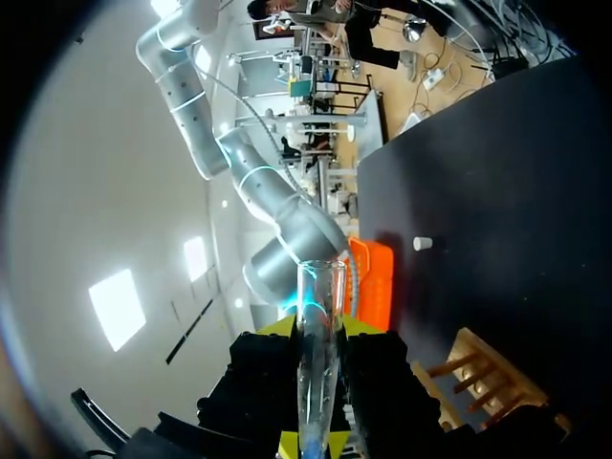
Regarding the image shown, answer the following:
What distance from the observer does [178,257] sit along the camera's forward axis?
2.321 metres

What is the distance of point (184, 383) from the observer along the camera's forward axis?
1689 mm

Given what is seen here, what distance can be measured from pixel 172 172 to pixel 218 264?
1.996 metres

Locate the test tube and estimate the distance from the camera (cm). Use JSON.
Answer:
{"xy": [317, 316], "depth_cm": 9.8}

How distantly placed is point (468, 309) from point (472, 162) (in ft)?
0.619

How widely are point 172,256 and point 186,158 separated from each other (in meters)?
1.549

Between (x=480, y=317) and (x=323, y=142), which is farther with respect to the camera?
(x=323, y=142)

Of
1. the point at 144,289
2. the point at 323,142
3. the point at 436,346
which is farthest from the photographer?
the point at 323,142

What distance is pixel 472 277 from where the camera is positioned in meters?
0.198

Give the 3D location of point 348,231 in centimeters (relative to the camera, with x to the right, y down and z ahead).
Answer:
(58.5, -13.1, 358.2)

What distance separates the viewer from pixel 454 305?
23.0 cm

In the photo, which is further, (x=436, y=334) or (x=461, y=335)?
(x=436, y=334)

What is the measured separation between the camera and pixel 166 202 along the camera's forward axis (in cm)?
207.9

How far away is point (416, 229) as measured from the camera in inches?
13.19

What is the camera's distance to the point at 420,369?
0.603 feet

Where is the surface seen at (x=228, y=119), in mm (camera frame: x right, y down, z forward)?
(-2199, -3023, 4106)

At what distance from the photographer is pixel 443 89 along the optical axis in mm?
836

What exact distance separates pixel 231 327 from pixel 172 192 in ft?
9.625
